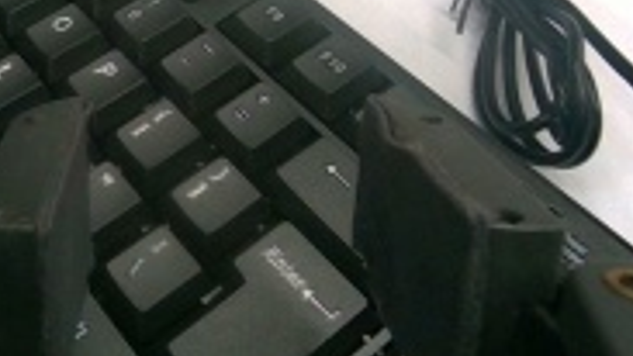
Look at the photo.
Question: I'd like the distance from the camera to the surface at (344, 43). (in cm)
Answer: 17.2

Question: If I'm looking through this camera, how far away is the surface at (22, 70), in cm?
Answer: 15.9

Question: From the camera, how far is the surface at (358, 5), in cm?
Answer: 21.4

Question: If you measured straight from the surface at (306, 39) to the surface at (22, 70) with a ruler, what would you get, in cm?
Answer: 6.5

Question: The surface at (326, 84) is how far from the camera, in cm?
Answer: 16.4

Question: Quick one: depth of the surface at (147, 1), in cm?
Answer: 17.3

Question: Which is farther from the spot the photo was taken from, the surface at (306, 39) or the surface at (517, 29)?
Answer: surface at (517, 29)

